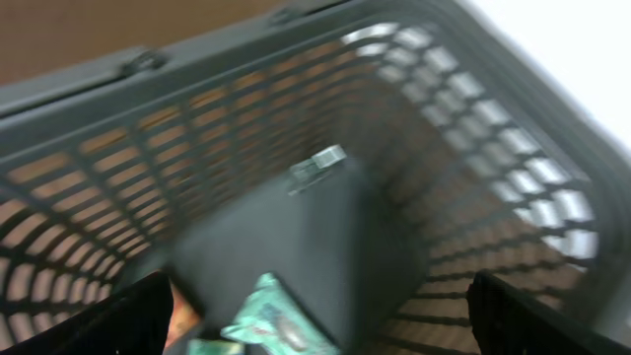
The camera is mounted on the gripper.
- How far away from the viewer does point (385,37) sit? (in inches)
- 12.2 in
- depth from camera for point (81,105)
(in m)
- 0.172 m
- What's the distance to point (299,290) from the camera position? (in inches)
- 15.3 in
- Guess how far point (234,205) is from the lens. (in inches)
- 16.0 in
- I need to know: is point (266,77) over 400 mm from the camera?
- No
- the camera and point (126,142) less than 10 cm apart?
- No
